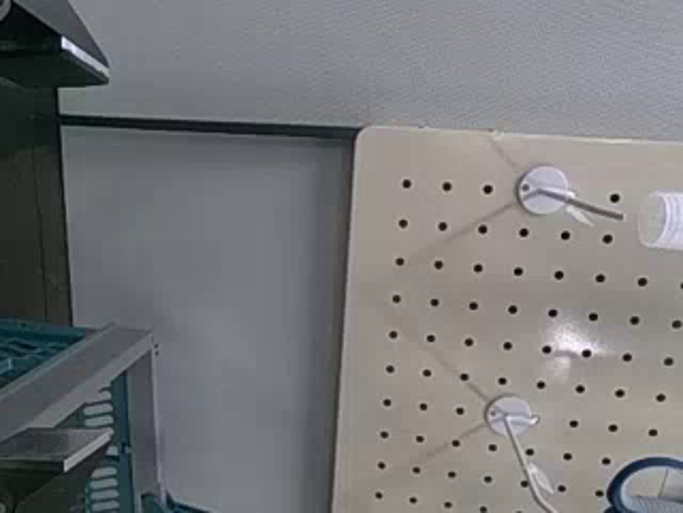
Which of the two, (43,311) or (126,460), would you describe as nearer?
(126,460)

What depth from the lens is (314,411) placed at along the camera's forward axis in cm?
41.2

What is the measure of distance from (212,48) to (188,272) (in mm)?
184

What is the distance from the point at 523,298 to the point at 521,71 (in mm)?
166

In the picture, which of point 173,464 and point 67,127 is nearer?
point 67,127

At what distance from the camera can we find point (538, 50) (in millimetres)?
335

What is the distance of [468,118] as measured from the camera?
350mm

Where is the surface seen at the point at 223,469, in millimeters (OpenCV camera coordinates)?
(-113, 203, 436)

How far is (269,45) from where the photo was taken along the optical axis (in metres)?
0.355

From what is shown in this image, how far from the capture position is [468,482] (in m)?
0.377

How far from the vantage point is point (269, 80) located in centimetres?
36.1

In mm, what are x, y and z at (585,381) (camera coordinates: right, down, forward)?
(184, 95, 349)

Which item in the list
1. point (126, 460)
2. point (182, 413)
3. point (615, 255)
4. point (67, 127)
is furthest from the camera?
point (182, 413)

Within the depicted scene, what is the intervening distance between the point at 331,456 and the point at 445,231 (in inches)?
9.09

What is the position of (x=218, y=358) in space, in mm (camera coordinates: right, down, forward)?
(-110, 91, 413)

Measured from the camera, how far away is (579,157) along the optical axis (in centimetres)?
32.0

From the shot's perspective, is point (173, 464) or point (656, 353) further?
point (173, 464)

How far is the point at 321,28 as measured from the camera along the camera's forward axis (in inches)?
13.71

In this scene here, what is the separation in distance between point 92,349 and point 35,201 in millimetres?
210

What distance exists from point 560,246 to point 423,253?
97 millimetres

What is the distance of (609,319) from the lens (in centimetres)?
33.9

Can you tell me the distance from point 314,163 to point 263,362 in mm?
179

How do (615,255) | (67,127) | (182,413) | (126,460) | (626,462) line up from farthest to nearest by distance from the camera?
(182,413)
(67,127)
(626,462)
(615,255)
(126,460)
